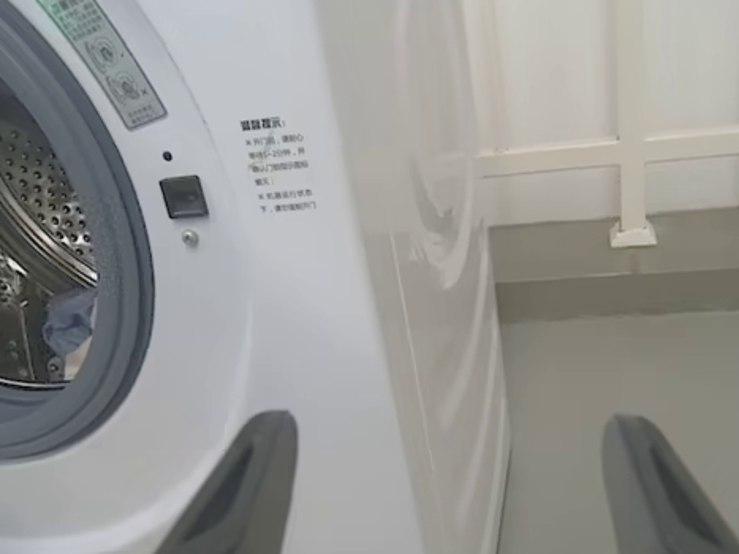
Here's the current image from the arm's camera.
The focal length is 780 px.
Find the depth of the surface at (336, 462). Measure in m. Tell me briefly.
The range from the camera to the surface at (336, 462) is 0.454 metres.
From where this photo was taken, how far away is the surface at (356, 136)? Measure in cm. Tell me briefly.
The distance from the camera to the surface at (356, 136) is 39.8 centimetres.
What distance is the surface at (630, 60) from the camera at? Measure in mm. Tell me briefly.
The estimated depth of the surface at (630, 60) from the camera is 1207 millimetres.
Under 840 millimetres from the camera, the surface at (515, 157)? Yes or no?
no
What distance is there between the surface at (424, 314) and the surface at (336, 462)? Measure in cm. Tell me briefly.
The distance of the surface at (424, 314) from the surface at (336, 462) is about 11.8 centimetres.
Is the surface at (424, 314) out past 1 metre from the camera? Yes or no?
no
